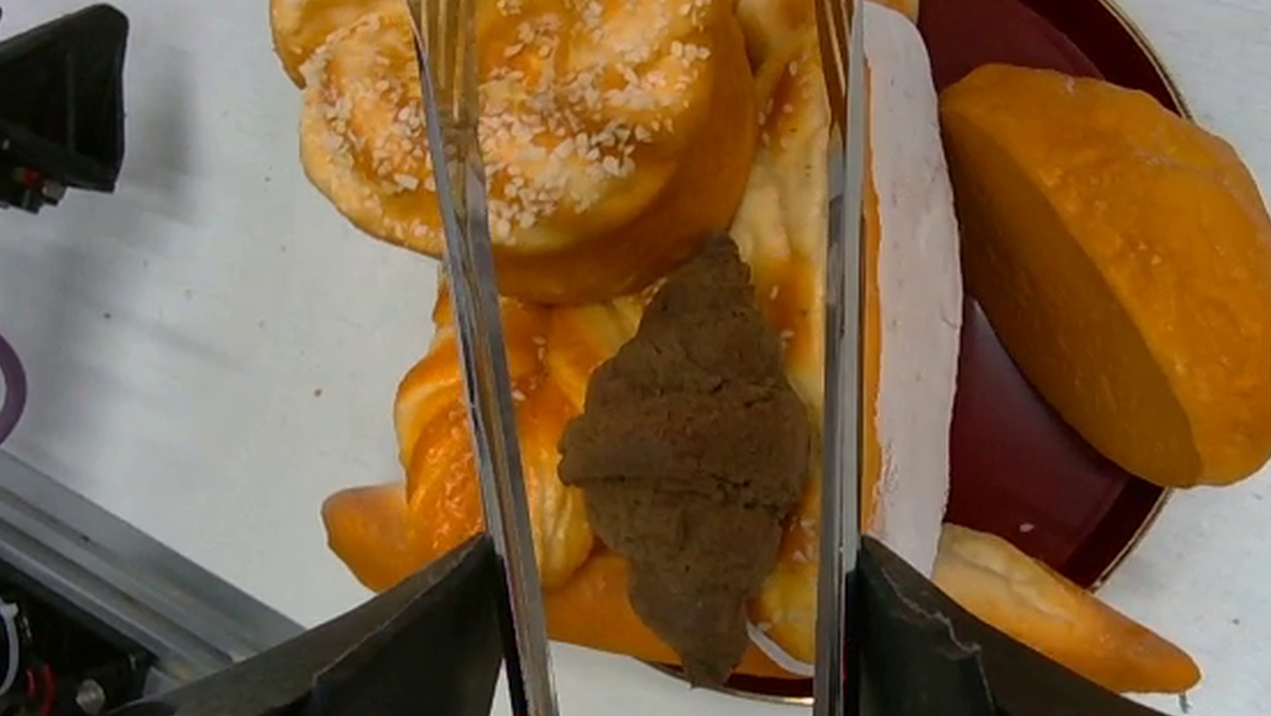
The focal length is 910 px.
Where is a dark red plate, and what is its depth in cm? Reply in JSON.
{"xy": [1002, 1], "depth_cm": 32.9}
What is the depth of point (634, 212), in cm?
21.6
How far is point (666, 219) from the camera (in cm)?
23.7
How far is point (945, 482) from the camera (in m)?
0.264
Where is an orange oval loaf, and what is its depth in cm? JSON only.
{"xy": [1124, 256], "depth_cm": 23.4}
